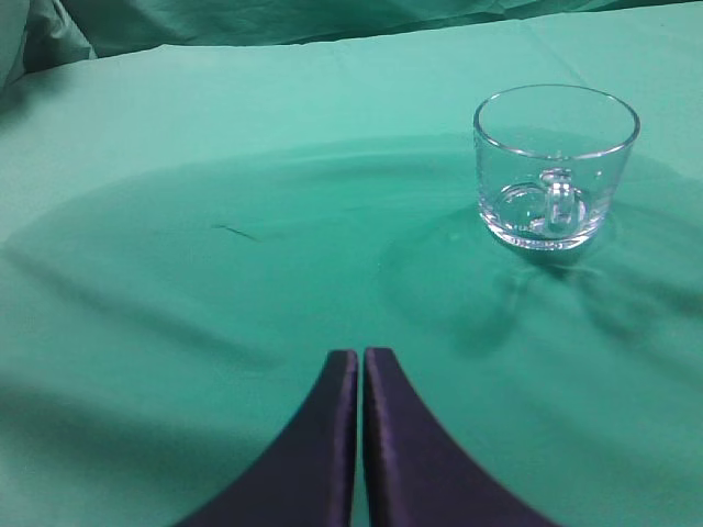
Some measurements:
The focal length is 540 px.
- depth to the spot at pixel (542, 392): 259 mm
- lens-to-spot at pixel (220, 416) distance: 263 mm
- distance camera to the spot at pixel (662, 483): 221 mm
- farther of the spot at pixel (543, 447) and the spot at pixel (296, 24): the spot at pixel (296, 24)
- camera depth of the spot at pixel (467, 390): 263 mm
- the spot at pixel (699, 346) depth: 271 mm
